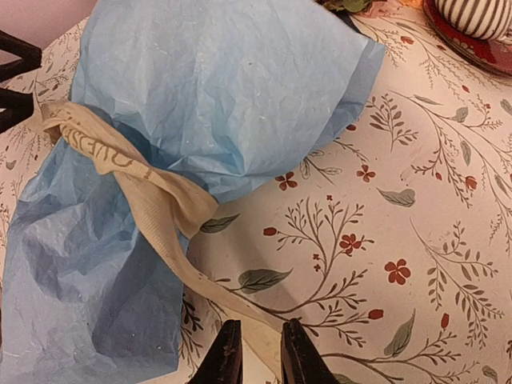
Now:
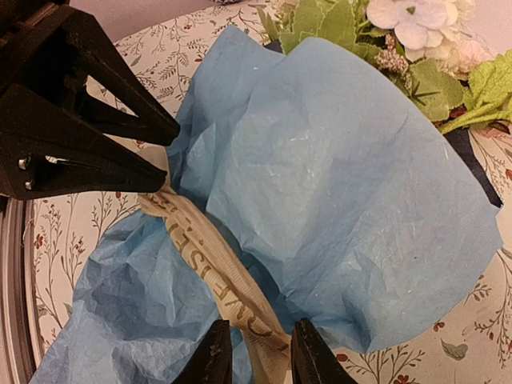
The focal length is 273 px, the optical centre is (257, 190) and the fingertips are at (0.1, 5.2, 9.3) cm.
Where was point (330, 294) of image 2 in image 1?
[201, 138]
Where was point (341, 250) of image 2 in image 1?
[191, 91]
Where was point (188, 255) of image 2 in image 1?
[71, 138]
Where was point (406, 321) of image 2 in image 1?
[272, 126]
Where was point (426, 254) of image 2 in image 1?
[260, 57]
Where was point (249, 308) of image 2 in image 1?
[112, 148]
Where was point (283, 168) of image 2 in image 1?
[122, 45]
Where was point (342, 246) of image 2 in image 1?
[190, 87]
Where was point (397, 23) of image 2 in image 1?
out of view
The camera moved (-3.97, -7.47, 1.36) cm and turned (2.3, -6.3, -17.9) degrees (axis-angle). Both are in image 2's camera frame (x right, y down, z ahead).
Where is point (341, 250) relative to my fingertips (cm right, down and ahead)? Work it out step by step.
Match in image 1: (191, 91)
Lens distortion: too large to triangulate
Depth ≈ 11.0 cm
Right of the camera ≈ 3.5 cm
Down from the camera ≈ 2.6 cm
From the fingertips = (right, down, depth) - fingertips = (3.5, 2.6, 11.0) - (0.1, 5.2, 9.3) = (3.4, -2.6, 1.7) cm
Between the fingers? no
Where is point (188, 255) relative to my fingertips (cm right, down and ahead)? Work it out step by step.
Match in image 1: (71, 138)
Lens distortion: too large to triangulate
Depth ≈ 11.3 cm
Right of the camera ≈ -3.0 cm
Down from the camera ≈ 2.8 cm
From the fingertips = (right, down, depth) - fingertips = (-3.0, 2.8, 11.3) - (0.1, 5.2, 9.3) = (-3.1, -2.4, 2.0) cm
Between the fingers? no
